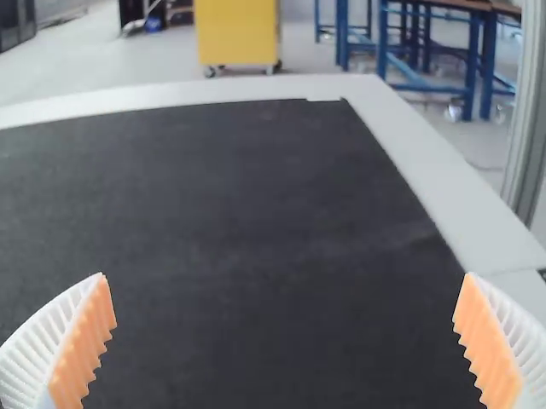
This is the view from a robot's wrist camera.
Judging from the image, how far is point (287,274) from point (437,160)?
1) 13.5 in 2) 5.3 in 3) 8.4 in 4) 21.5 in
1
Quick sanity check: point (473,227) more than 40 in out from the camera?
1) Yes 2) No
2
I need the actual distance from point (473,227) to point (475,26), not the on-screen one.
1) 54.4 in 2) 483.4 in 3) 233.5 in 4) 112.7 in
4
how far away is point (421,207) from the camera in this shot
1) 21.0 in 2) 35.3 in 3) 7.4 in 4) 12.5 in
1
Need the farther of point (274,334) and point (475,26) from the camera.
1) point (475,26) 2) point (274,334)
1
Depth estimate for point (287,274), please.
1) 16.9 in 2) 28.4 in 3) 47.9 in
1
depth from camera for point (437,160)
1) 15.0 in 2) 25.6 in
2
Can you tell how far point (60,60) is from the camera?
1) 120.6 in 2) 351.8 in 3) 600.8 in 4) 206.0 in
4
